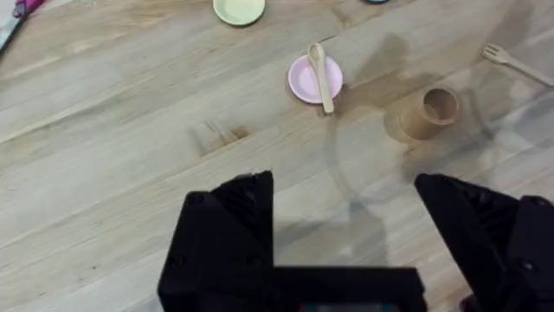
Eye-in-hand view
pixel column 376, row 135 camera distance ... 45.3 cm.
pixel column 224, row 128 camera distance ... 44.9 cm.
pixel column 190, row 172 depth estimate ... 43.3 cm.
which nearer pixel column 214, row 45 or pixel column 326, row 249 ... Pixel column 326, row 249.
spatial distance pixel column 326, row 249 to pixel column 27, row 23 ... 55.6 cm.
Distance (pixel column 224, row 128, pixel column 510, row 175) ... 40.8 cm.
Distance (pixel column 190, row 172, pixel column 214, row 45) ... 19.9 cm.
